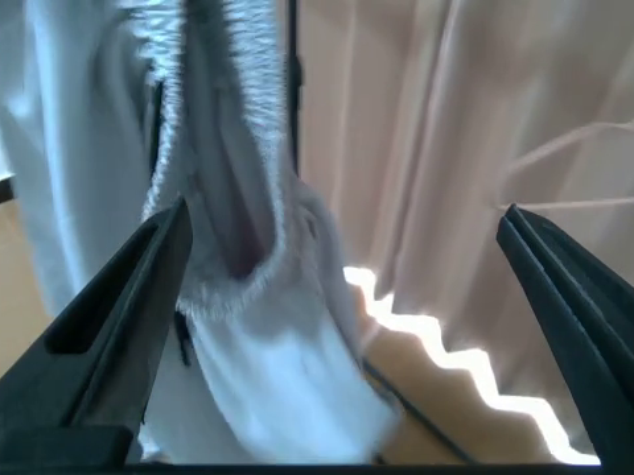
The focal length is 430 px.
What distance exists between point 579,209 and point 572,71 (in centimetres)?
22.5

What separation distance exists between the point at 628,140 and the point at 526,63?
0.592ft

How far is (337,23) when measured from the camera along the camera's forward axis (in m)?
0.815

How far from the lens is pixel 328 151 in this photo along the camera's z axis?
1.049 metres

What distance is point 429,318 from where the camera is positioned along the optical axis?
3.770 feet

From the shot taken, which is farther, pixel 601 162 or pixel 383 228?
pixel 383 228

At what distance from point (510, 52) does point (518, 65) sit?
2.3 cm

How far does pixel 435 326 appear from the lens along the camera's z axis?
1.153m

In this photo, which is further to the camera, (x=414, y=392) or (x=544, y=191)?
(x=414, y=392)

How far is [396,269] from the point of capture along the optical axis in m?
1.133

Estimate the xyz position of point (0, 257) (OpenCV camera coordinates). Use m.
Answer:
(-1.076, 0.070, 1.432)

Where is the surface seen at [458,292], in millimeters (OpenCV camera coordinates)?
(335, 130, 1009)

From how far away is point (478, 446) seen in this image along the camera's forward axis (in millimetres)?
953

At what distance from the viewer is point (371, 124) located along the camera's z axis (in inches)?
35.70

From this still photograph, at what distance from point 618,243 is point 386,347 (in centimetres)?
59.7

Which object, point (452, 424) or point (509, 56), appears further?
point (452, 424)

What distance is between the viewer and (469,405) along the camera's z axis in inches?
39.78

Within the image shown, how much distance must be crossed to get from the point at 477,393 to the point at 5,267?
1501 mm

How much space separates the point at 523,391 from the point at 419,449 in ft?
0.992

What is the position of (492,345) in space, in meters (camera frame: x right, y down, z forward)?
(0.424, 0.261, 1.032)

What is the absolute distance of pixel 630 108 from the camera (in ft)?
1.899
